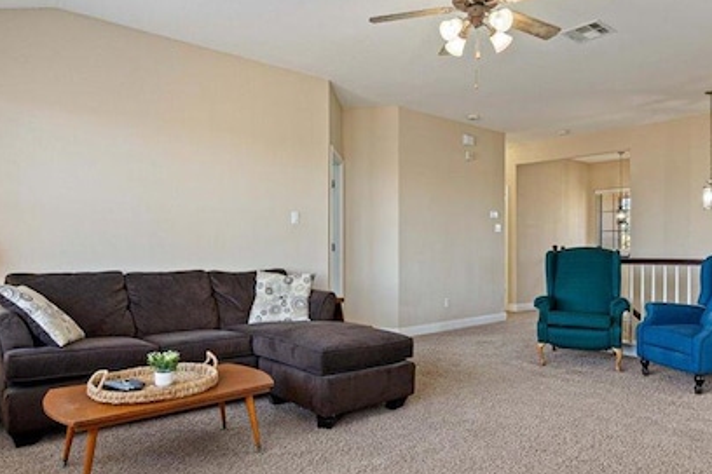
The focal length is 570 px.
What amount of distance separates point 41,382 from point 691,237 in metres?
7.24

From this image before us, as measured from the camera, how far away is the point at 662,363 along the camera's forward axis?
4.38 m

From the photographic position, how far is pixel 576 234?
9.95 metres

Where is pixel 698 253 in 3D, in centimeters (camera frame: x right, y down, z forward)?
(436, 21, 704)

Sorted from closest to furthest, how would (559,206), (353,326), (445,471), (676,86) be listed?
(445,471)
(353,326)
(676,86)
(559,206)

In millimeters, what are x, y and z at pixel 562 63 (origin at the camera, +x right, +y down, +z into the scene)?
(1881, -1574, 5101)

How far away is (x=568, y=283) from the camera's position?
213 inches

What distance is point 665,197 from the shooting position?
738cm

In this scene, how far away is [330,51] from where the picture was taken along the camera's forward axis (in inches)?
191

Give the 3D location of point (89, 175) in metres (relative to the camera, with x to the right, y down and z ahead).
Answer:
(-1.95, -0.45, 4.28)

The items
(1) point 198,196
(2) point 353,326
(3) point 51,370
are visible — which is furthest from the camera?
(1) point 198,196

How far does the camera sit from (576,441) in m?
3.04

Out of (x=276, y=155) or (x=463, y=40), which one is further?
(x=276, y=155)

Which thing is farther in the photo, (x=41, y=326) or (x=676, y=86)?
(x=676, y=86)

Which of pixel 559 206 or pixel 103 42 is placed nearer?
pixel 103 42

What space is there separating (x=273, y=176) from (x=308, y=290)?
1.21 metres

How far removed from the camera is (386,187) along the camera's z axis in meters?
6.73

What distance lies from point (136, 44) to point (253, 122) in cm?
113

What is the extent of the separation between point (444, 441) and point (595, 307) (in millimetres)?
2817

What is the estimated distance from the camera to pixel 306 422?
3.43 m

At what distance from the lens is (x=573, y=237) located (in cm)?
989

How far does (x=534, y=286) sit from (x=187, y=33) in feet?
23.4

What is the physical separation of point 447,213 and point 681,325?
10.7 ft
